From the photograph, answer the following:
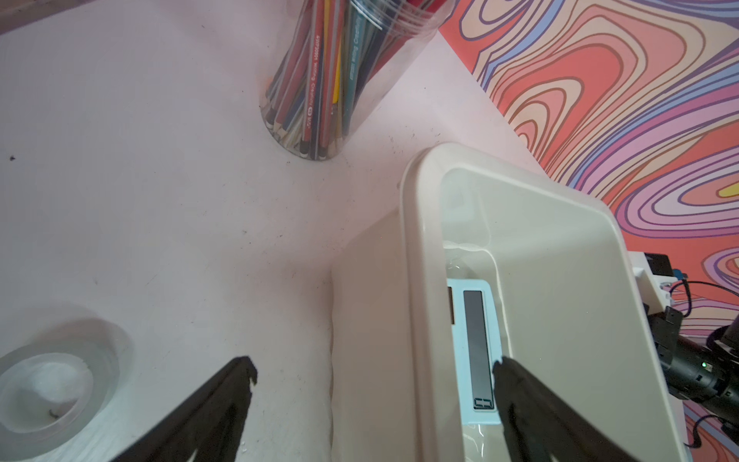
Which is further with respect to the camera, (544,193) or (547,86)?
(547,86)

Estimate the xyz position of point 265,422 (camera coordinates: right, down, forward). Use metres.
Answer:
(-0.072, 0.125, 0.175)

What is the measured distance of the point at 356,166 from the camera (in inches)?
10.55

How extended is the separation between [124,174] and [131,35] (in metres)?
0.103

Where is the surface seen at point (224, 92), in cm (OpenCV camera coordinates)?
(-12.2, -10.5, 21.5)

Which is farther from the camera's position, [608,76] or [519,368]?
[608,76]

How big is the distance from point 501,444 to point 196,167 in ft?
1.171

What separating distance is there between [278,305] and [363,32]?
0.178 meters

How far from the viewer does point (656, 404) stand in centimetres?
18.4

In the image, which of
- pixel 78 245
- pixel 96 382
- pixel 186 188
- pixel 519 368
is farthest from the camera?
pixel 186 188

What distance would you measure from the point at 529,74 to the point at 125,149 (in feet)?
1.784

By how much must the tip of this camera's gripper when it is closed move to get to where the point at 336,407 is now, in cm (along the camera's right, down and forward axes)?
(-2.6, 7.5, 9.7)

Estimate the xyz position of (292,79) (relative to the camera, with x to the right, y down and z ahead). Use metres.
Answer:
(-0.056, -0.098, 0.184)

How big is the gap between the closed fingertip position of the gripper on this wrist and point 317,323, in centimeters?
12.4

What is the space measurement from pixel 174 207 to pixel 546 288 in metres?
0.313

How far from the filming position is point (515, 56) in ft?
1.406

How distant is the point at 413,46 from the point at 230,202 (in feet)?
0.534

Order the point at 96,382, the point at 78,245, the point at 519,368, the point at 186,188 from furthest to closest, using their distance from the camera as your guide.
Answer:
the point at 186,188
the point at 78,245
the point at 96,382
the point at 519,368

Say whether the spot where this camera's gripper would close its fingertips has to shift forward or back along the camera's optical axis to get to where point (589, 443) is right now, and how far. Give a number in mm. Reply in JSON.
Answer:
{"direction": "back", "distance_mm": 36}

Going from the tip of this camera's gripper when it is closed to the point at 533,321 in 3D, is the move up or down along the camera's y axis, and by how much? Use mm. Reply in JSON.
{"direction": "down", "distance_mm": 36}

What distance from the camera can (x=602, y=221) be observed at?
0.667 feet

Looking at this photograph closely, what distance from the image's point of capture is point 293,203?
222 millimetres

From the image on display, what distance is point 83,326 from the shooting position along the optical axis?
5.63 inches

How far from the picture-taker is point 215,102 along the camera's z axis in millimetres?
209

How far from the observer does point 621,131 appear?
0.439m

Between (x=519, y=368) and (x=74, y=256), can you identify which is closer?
(x=519, y=368)

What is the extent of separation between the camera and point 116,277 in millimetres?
155
